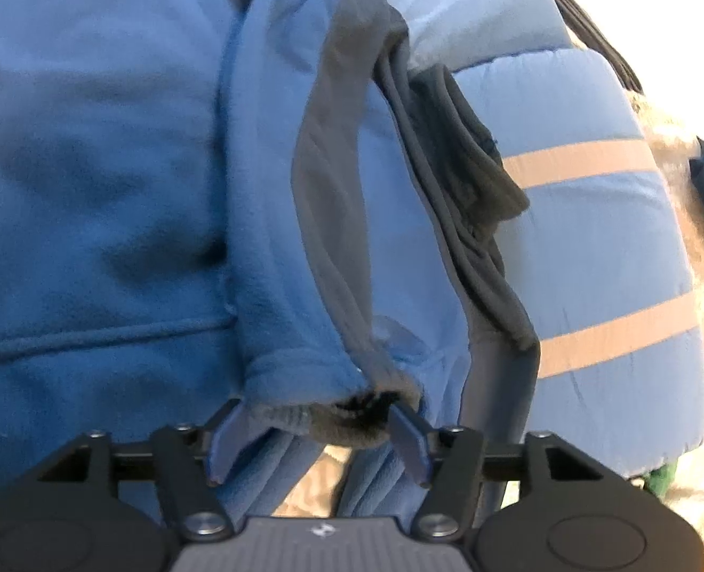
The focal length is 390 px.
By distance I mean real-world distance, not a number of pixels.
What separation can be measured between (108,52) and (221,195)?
0.415 ft

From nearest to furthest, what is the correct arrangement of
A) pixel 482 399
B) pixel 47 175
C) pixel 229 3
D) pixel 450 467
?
pixel 450 467
pixel 47 175
pixel 229 3
pixel 482 399

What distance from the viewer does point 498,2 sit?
46.5 centimetres

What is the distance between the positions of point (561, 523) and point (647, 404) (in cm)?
44.7

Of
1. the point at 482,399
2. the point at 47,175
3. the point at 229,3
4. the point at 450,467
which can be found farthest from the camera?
the point at 482,399

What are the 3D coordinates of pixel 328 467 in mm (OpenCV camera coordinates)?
(-15, 127, 258)

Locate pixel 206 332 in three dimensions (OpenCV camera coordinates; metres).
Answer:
(-0.073, 0.023, 0.189)

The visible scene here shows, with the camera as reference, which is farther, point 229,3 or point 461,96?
point 461,96

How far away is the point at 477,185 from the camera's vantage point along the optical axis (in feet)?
1.343

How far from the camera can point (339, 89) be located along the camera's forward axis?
0.348 metres

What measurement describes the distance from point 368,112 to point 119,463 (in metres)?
0.400

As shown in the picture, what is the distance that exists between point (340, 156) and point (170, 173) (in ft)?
0.552

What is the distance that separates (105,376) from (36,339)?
0.115 ft

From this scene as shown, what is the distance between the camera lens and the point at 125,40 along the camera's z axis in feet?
0.639

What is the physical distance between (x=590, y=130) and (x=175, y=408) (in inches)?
21.26

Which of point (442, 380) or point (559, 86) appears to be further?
point (559, 86)

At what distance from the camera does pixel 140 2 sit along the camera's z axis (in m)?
0.207

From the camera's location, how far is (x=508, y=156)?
1.504 ft

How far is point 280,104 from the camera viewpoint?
0.277 meters

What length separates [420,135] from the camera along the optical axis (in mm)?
425

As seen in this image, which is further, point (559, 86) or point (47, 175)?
point (559, 86)

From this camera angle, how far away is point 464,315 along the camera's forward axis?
404 mm

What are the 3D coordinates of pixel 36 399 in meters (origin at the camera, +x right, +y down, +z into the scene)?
(-0.123, 0.042, 0.114)
